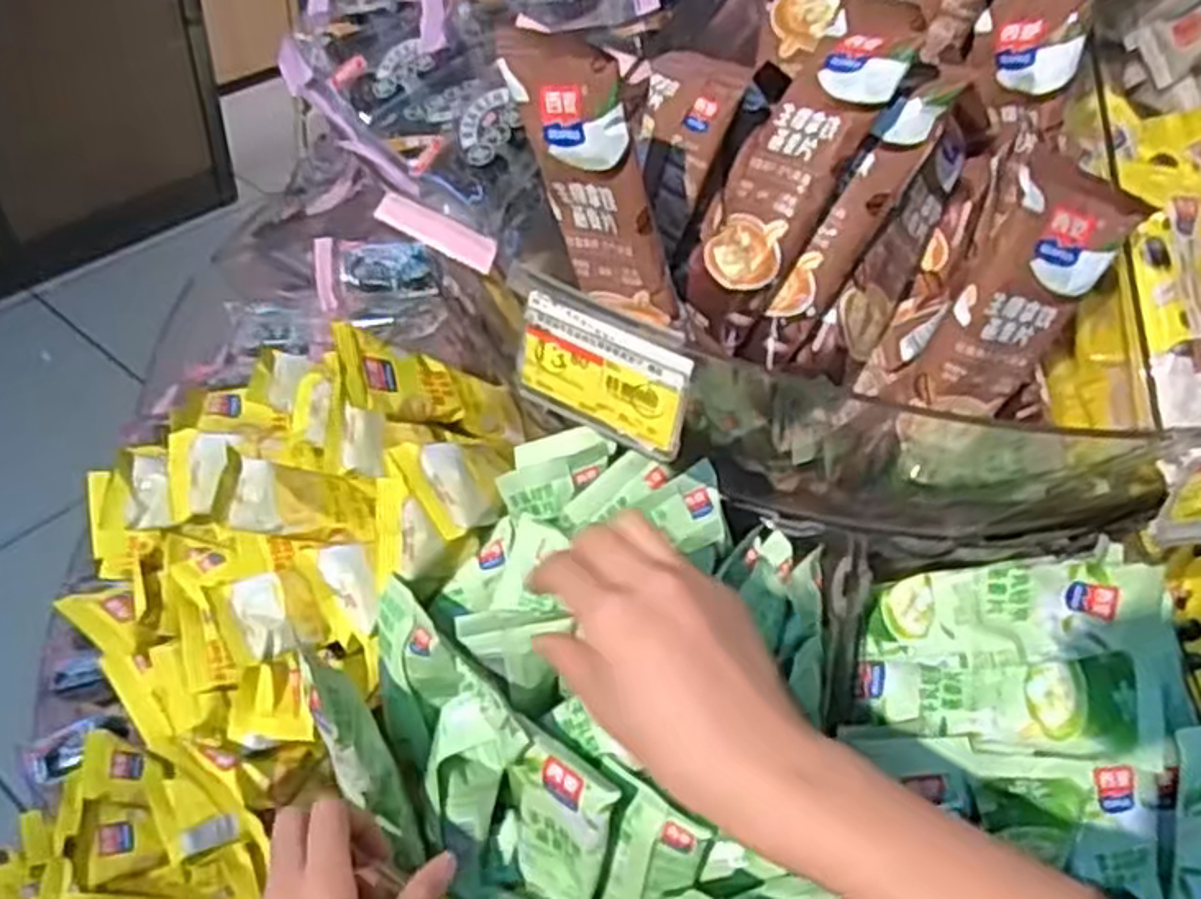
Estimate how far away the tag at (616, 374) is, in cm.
42.9
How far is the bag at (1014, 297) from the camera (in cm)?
42.8
